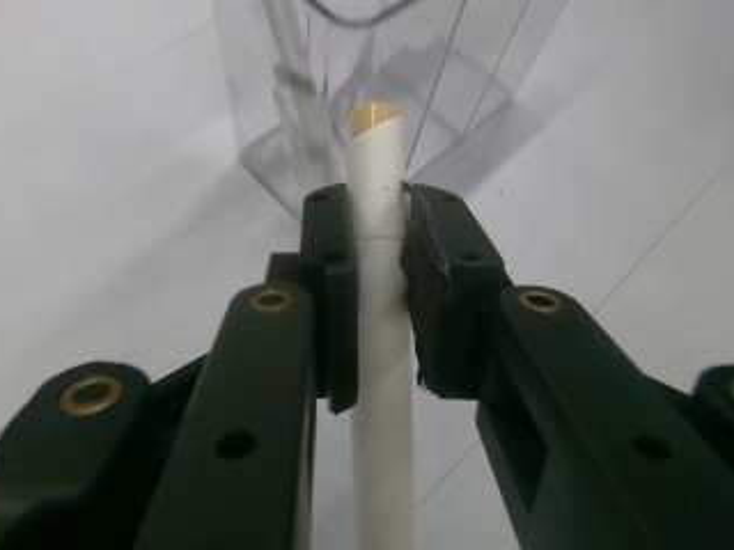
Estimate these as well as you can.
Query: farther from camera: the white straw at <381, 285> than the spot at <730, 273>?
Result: no
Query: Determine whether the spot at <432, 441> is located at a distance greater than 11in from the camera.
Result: no
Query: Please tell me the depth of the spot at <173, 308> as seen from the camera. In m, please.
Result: approximately 0.179m
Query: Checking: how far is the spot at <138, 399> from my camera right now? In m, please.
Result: approximately 0.059m
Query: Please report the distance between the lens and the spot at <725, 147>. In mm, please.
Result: approximately 249mm
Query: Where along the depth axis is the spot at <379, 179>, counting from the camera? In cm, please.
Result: approximately 9.9cm
